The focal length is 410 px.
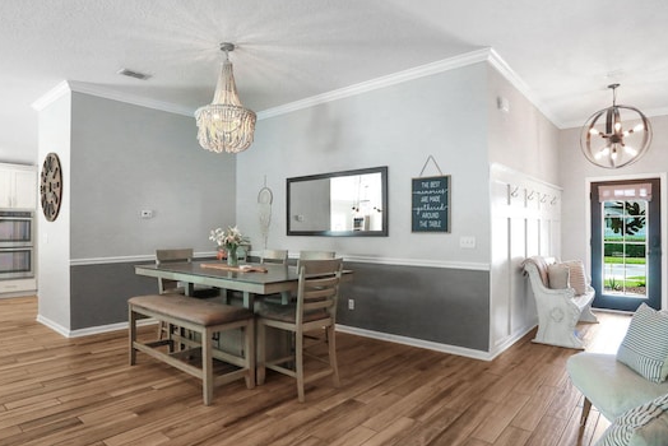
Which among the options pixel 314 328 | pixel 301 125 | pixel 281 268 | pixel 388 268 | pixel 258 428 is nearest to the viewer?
pixel 258 428

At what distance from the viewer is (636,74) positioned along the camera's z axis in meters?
4.36

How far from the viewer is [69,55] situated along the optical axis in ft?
12.3

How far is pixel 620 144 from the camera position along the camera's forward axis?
5.29 meters

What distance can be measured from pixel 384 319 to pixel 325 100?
2656mm

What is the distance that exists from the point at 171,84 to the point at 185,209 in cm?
163

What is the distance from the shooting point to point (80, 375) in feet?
10.8

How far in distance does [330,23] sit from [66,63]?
262cm

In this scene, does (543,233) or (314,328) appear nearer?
(314,328)

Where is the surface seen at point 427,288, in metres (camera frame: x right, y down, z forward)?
(0.93, 0.66, 4.09)

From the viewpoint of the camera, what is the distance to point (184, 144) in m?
5.44

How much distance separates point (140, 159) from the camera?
16.4ft

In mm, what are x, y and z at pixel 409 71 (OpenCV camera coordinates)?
(765, -1526, 4182)

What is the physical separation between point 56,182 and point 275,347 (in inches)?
131

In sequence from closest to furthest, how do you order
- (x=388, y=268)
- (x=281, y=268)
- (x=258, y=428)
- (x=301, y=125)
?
1. (x=258, y=428)
2. (x=281, y=268)
3. (x=388, y=268)
4. (x=301, y=125)

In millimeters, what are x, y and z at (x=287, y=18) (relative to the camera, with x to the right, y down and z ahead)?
(-358, -1566, 3164)

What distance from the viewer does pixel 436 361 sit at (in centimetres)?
369

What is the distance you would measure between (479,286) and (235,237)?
91.5 inches

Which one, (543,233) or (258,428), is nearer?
(258,428)

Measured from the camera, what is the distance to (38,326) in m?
4.93

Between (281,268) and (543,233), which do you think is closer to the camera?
(281,268)

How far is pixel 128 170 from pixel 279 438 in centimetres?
383

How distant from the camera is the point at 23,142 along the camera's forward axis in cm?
693
